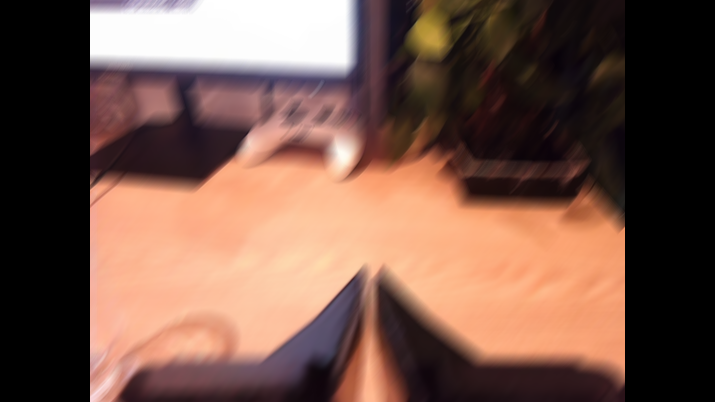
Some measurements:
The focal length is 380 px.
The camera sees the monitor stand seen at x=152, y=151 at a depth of 51.4 centimeters.
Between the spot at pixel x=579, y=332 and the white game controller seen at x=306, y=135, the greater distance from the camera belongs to the white game controller seen at x=306, y=135.
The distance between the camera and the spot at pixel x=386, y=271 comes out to 31.9 centimeters.
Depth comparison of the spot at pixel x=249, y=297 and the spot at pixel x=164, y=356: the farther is the spot at pixel x=249, y=297.
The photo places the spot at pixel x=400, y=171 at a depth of 47.3 centimeters.
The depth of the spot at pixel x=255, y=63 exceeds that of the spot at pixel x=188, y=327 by 12.4 centimeters.
